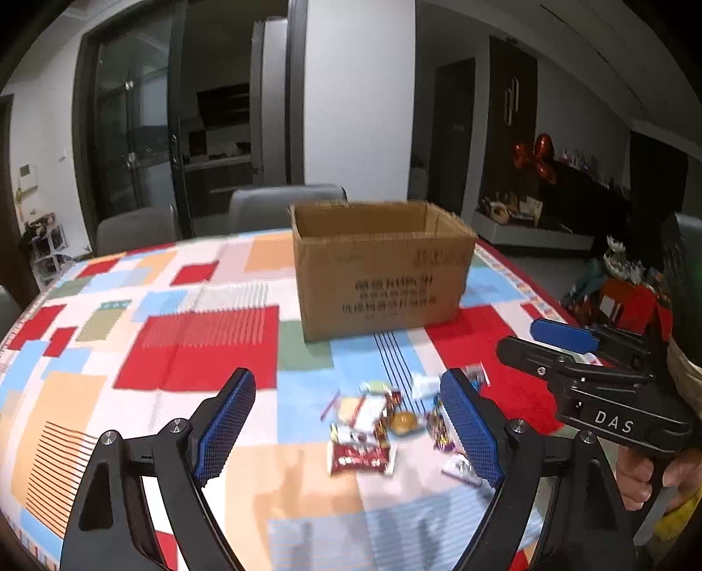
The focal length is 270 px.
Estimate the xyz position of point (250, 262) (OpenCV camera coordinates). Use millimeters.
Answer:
(-214, -81, 568)

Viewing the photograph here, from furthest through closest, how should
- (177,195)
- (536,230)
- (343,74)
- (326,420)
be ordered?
(536,230), (177,195), (343,74), (326,420)

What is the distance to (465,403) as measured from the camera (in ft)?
0.282

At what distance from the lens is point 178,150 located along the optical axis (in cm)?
115.7

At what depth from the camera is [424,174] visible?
10.814ft

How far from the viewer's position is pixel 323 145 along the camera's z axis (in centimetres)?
125.9

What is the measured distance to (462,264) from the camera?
0.337 meters

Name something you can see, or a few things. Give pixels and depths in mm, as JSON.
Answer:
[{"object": "desk", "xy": [197, 343], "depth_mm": 354}, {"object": "red packet", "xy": [358, 457], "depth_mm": 217}, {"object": "snacks", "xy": [386, 421], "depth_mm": 252}]

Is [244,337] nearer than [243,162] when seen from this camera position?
Yes

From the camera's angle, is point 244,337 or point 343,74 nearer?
point 244,337

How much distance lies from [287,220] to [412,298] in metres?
0.548

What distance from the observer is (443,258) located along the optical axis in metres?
0.325

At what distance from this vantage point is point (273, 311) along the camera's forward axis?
1.388ft

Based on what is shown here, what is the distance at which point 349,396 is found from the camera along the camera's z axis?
28.7 cm

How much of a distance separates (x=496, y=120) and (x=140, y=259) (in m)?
2.842

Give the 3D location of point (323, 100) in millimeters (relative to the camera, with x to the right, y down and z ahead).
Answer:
(-124, -1016, 1114)

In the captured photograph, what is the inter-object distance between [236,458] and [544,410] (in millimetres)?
369

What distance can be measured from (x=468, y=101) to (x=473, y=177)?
88.9cm
